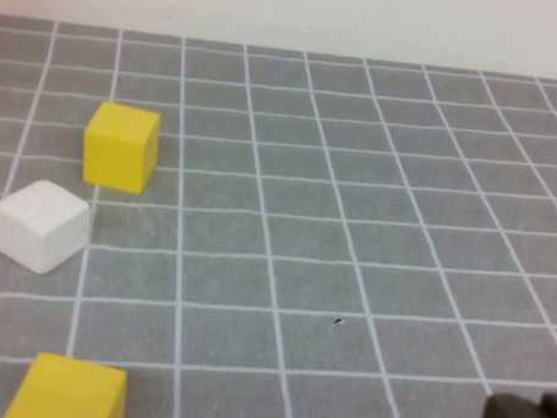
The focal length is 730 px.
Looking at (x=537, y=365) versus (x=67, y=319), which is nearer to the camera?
(x=67, y=319)

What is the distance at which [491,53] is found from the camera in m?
0.643

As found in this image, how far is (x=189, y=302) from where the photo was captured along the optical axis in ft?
1.213

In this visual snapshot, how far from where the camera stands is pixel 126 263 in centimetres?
38.4

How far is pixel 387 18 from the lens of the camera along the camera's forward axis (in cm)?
61.6

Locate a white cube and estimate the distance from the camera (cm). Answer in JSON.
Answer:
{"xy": [40, 224], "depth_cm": 35.4}

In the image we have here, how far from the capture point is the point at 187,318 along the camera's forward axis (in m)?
0.361

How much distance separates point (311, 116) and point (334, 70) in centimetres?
8.1

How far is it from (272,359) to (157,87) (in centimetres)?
26.4

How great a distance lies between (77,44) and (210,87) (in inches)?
4.39

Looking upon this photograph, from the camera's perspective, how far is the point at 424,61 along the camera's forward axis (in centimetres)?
64.2

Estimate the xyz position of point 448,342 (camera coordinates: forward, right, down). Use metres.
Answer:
(0.381, 0.088, 0.069)

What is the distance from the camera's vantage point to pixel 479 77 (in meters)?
0.645

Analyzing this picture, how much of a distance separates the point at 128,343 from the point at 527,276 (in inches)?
9.39

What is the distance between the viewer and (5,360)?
320 millimetres

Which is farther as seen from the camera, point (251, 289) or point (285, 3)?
point (285, 3)

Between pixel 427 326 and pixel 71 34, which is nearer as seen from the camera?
pixel 427 326

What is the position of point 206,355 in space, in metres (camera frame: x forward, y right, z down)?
(0.344, -0.034, 0.070)
